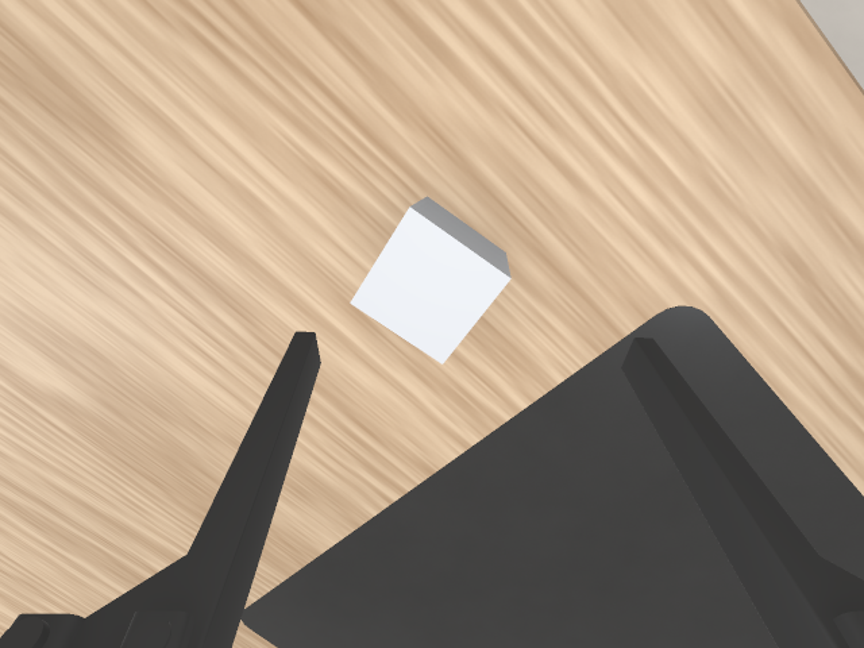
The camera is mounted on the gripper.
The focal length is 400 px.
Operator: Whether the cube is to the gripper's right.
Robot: No
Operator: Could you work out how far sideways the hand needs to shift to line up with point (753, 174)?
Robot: 10.7cm right
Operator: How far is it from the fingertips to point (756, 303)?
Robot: 13.5cm
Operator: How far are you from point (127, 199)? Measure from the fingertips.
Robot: 17.8cm
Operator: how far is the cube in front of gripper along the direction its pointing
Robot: 3.7cm
